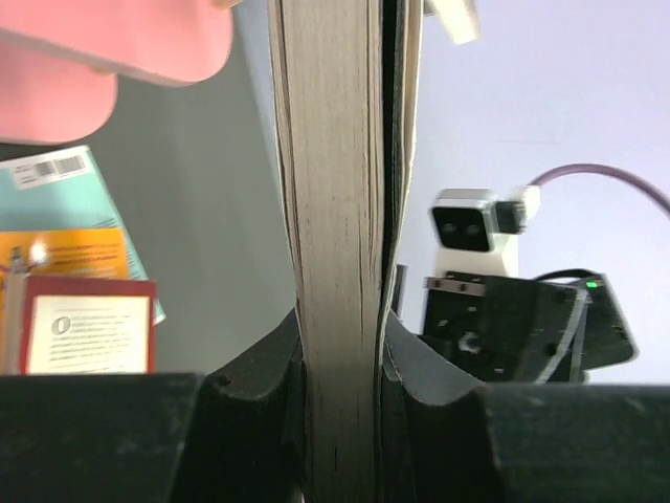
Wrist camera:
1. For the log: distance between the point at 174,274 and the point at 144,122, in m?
~0.192 meters
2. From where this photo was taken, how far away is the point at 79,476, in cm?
~3.0 centimeters
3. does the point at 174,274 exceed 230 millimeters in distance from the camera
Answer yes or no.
yes
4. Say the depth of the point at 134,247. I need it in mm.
~467 millimeters
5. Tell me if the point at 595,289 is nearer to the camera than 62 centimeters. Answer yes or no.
yes
